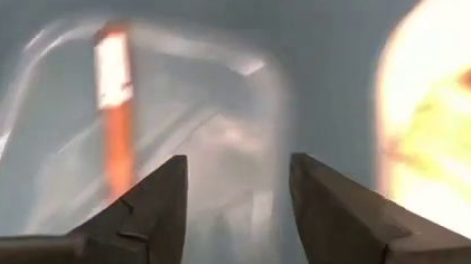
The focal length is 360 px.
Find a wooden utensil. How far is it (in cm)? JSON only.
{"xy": [115, 116], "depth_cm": 19.7}
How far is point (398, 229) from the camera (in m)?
0.063
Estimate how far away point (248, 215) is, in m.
0.183
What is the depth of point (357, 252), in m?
0.069
